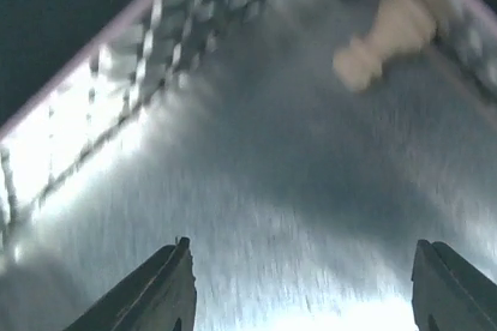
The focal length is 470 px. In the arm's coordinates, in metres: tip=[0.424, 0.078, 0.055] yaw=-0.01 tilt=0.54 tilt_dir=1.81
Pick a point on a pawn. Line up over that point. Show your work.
Pawn: at (403, 30)
Where the gripper would land: (324, 230)
Offset right in the picture ≈ 0.022 m
Offset up in the picture ≈ 0.054 m
Picture right, in the arm's axes = (cos(yaw), sin(yaw)) = (cos(-0.01), sin(-0.01)) = (1.000, -0.010)
Picture up, in the arm's axes = (-sin(yaw), cos(yaw)) = (0.010, 1.000)
Move = offset right × picture right + offset up × picture up = 0.022 × (1.000, -0.010) + 0.054 × (0.010, 1.000) = (0.023, 0.054) m
New position = tip + move = (0.424, 0.078) + (0.023, 0.054) = (0.447, 0.132) m
Distance to move = √(0.023² + 0.054²) = 0.059 m
Lined up before the move (within 0.02 m)? 0.059 ≥ 0.02, so no
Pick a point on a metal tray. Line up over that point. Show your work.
Metal tray: at (203, 122)
Where the gripper would land: (324, 230)
Offset right in the picture ≈ -0.036 m
Offset up in the picture ≈ 0.032 m
Picture right, in the arm's axes = (cos(yaw), sin(yaw)) = (cos(-0.01), sin(-0.01)) = (1.000, -0.010)
Picture up, in the arm's axes = (-sin(yaw), cos(yaw)) = (0.010, 1.000)
Move = offset right × picture right + offset up × picture up = -0.036 × (1.000, -0.010) + 0.032 × (0.010, 1.000) = (-0.036, 0.032) m
New position = tip + move = (0.424, 0.078) + (-0.036, 0.032) = (0.388, 0.110) m
Distance to move = √((-0.036)² + 0.032²) = 0.048 m
Lined up before the move (within 0.02 m)? 0.048 ≥ 0.02, so no
